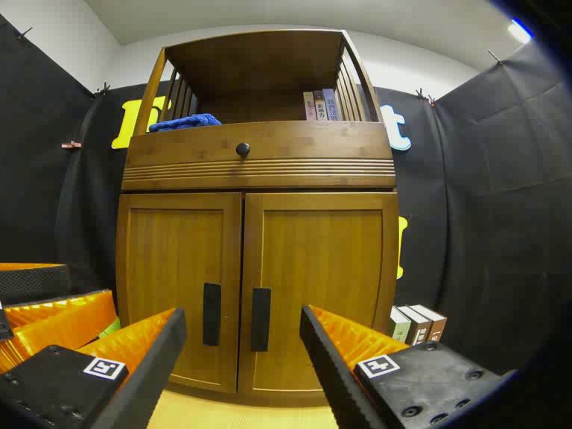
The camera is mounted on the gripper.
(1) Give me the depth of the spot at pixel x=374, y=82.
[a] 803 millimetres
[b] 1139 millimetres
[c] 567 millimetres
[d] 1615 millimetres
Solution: b
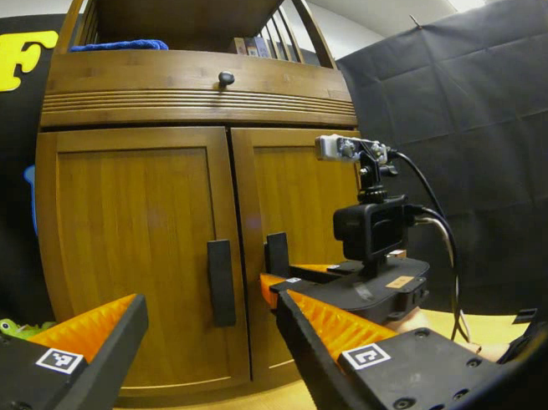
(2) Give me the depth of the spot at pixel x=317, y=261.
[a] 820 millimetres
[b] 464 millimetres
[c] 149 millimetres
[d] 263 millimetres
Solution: b
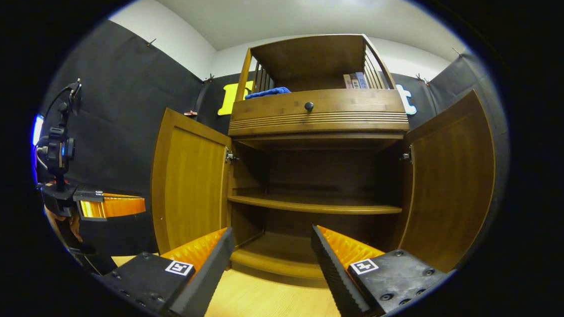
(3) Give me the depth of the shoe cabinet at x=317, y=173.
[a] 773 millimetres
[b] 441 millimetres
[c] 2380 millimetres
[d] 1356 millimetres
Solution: a
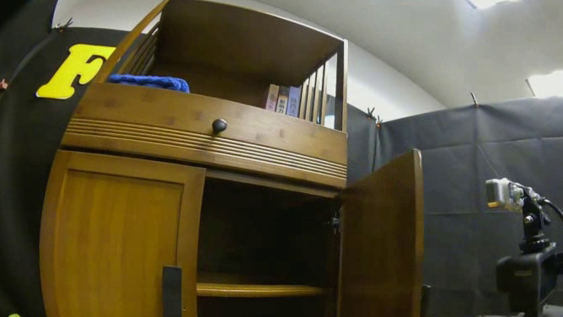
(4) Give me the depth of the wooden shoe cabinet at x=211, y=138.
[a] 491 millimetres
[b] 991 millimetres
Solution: a
